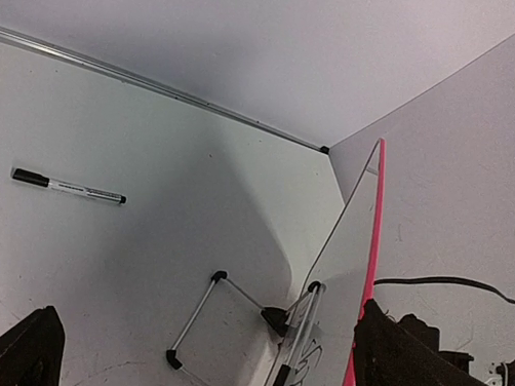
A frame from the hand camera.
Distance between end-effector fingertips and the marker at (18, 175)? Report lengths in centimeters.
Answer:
32.8
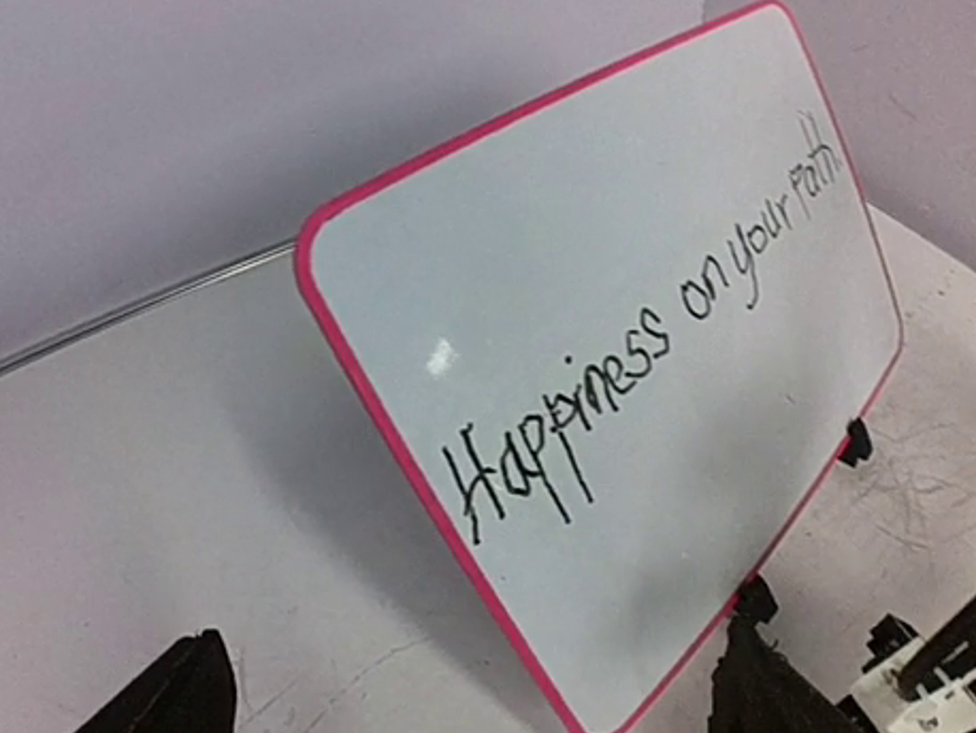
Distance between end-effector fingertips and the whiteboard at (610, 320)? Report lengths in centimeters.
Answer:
25.8
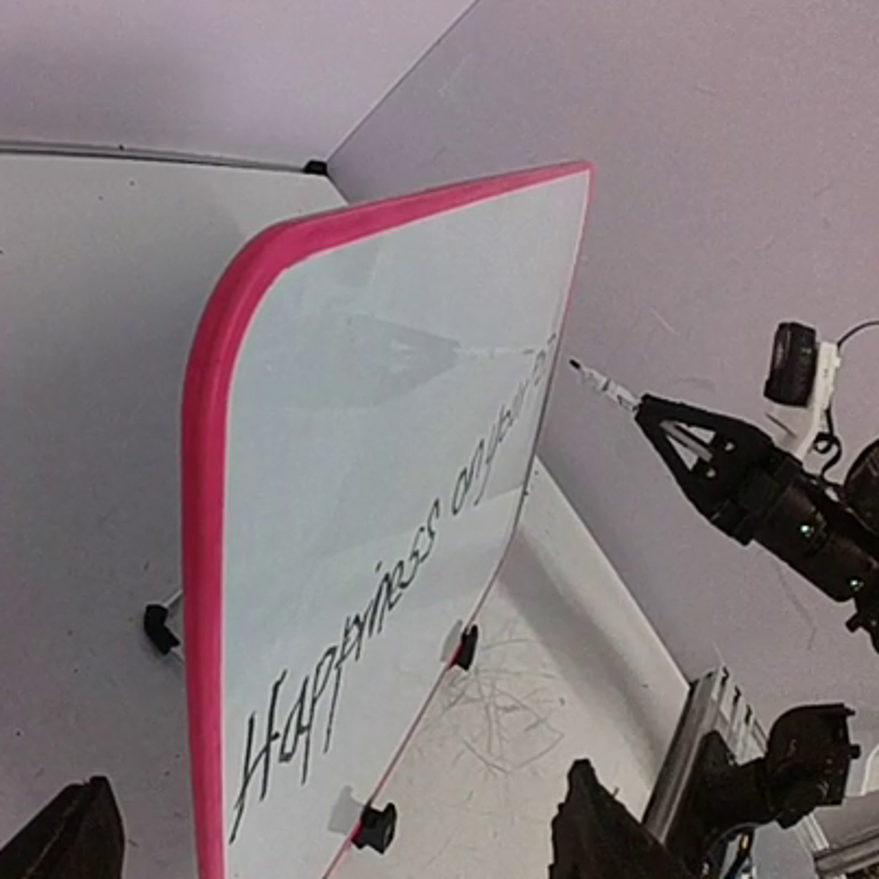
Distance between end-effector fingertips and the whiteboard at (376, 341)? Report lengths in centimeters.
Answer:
10.1
